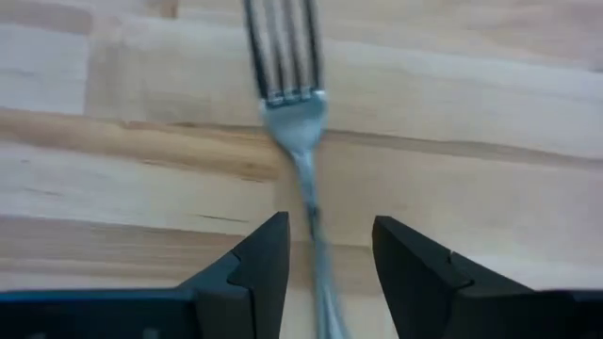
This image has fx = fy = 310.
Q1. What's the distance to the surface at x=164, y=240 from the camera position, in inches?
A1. 5.4 in

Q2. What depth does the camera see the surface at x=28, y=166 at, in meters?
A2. 0.133 m

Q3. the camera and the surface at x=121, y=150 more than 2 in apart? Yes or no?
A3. Yes

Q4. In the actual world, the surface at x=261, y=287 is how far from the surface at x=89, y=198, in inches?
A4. 4.4 in

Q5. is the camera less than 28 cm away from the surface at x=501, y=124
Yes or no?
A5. Yes

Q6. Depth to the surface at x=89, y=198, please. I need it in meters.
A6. 0.134 m

